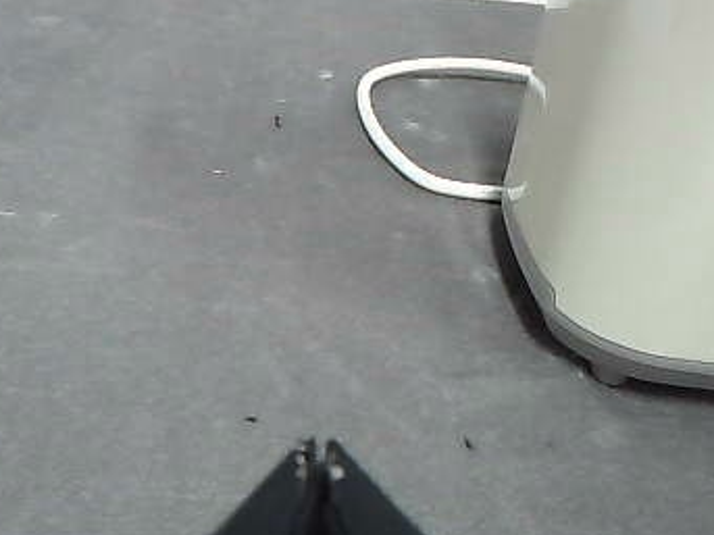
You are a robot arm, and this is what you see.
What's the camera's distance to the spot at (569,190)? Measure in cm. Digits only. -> 34.1
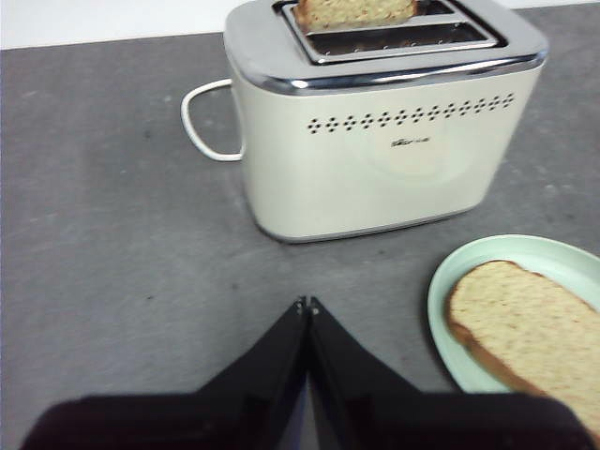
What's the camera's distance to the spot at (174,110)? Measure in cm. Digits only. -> 58.5
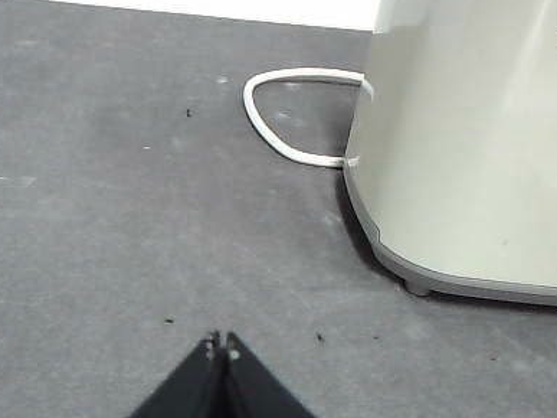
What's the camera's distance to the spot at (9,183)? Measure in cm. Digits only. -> 39.8
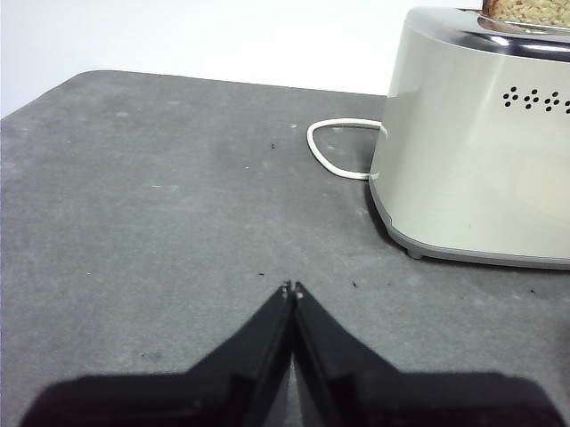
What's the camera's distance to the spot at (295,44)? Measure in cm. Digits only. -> 72.3
